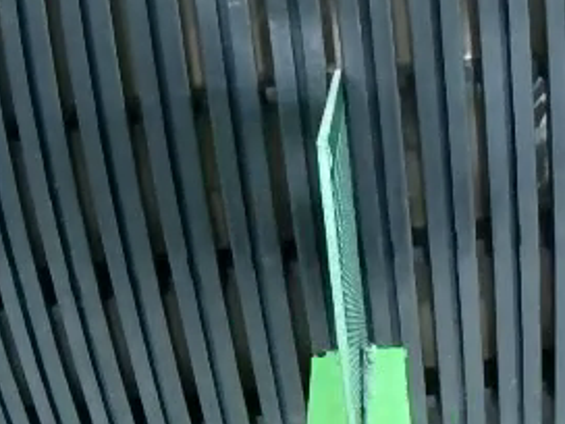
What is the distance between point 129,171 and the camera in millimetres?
178

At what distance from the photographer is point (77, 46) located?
16.9 cm

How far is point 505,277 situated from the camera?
181mm

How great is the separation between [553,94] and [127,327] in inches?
4.74

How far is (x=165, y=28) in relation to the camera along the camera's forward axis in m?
0.167

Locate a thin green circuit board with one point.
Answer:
(341, 215)

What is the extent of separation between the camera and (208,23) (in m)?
0.166

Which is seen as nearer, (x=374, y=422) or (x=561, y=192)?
(x=374, y=422)

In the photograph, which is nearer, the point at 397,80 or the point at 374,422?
the point at 374,422

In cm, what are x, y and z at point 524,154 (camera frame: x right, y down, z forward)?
(5.7, -1.4, 17.1)

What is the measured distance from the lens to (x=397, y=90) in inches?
6.74

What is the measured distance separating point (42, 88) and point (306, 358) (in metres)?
0.095

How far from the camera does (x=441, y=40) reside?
167mm

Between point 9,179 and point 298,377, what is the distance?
8.9 cm

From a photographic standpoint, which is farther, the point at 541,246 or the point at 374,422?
the point at 541,246

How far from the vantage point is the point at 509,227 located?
177mm

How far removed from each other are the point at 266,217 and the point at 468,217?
0.158 feet

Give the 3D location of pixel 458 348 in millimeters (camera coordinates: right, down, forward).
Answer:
(45, 36, 190)
